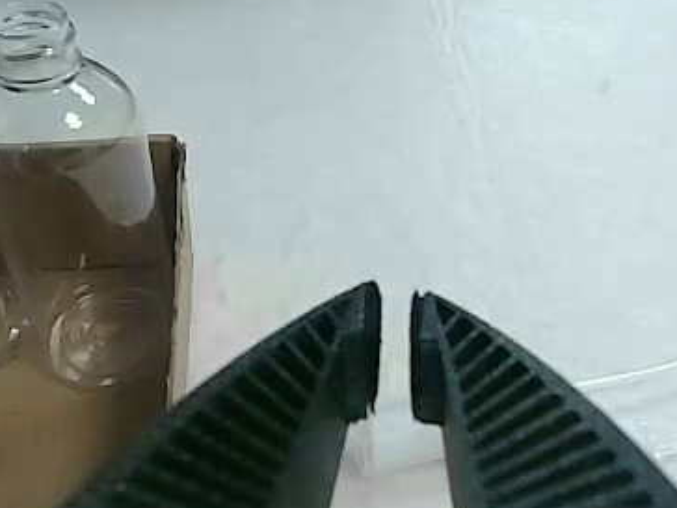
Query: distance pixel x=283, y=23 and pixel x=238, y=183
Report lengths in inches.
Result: 5.0
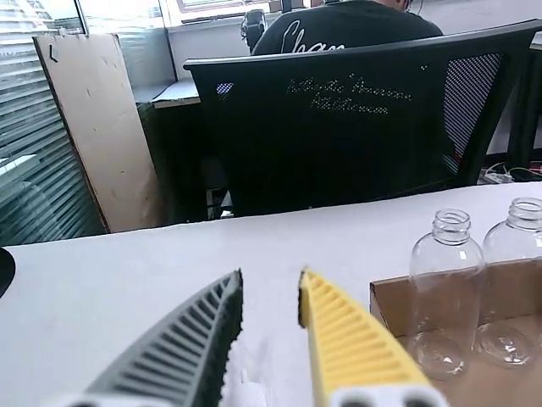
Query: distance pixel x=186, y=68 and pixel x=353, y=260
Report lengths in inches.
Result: 13.2
